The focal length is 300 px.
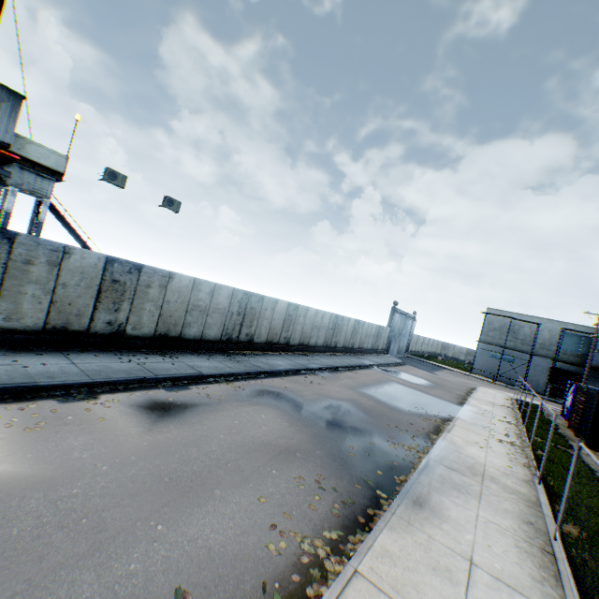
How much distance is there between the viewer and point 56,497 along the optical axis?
4445 mm

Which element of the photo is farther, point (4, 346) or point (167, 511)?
point (4, 346)

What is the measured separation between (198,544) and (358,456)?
5.19m

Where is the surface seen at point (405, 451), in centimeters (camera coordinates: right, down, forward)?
(338, 484, 954)

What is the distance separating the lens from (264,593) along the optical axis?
3.83 meters

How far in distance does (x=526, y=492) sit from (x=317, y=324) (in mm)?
15983

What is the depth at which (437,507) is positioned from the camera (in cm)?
646

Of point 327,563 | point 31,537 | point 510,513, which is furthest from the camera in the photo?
point 510,513

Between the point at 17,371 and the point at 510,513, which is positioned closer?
the point at 510,513

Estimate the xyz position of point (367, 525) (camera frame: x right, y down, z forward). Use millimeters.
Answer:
(1273, 4239, 5617)

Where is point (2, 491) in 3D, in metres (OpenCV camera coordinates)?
(-4.27, 2.76, 4.30)

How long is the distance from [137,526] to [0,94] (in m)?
14.1

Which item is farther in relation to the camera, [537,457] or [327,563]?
[537,457]

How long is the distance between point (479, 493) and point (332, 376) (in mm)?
10472

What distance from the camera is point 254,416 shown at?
913cm

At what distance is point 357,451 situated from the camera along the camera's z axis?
8.64 m

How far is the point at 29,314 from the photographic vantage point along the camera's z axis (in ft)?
30.1

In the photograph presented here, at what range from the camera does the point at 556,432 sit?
57.9 ft

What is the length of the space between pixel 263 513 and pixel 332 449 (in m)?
3.50

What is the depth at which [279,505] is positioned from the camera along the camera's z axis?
552 centimetres

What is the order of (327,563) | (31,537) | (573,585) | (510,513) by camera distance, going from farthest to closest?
1. (510,513)
2. (573,585)
3. (327,563)
4. (31,537)

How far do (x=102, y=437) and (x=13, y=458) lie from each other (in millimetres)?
1388

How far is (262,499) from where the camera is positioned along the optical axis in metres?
5.58
